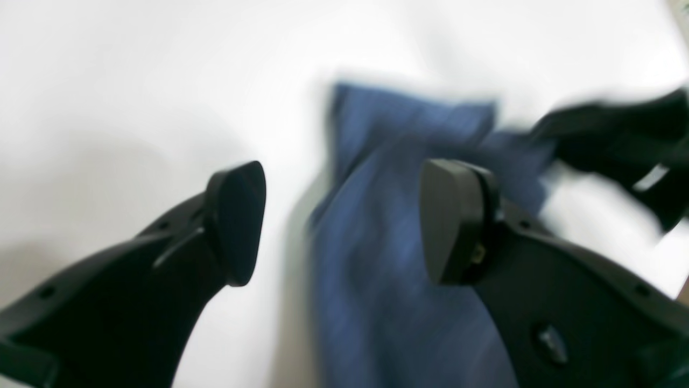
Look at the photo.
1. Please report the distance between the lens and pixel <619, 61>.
Pixel <619, 61> sits about 38.1 centimetres away.
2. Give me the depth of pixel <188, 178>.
Estimated at 19.0 centimetres.
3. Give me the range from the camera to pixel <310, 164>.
Looks like 21.9 centimetres.
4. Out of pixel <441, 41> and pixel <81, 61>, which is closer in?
Should be pixel <81, 61>.
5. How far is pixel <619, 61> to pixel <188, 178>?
It comes to 52.8 centimetres.
